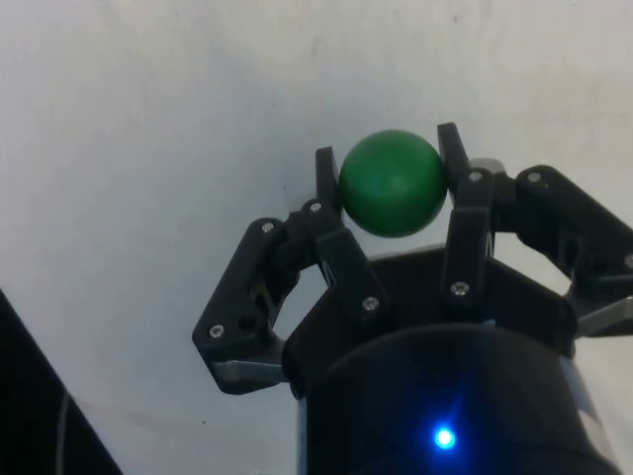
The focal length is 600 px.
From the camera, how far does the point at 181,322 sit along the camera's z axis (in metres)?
0.510

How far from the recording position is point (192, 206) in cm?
43.5

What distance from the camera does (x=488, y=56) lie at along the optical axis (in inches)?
13.88

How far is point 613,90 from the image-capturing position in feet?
1.175

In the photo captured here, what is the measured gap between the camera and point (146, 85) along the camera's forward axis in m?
0.382

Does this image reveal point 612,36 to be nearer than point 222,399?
Yes

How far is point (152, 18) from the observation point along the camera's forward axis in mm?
356

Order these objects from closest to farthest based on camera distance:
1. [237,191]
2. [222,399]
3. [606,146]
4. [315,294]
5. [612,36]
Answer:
[612,36] < [606,146] < [237,191] < [315,294] < [222,399]

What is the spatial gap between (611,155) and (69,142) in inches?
14.02

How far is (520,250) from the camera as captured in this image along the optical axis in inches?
17.02

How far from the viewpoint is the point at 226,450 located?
61.7 cm

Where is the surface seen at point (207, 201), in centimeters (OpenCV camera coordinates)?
(-8.0, -3.4, 43.2)

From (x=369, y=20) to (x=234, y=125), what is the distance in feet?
0.355

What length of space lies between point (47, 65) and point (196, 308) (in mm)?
214

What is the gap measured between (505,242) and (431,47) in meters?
0.153

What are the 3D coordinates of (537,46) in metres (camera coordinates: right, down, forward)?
(0.125, -0.115, 0.346)

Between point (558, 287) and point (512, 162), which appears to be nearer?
point (512, 162)
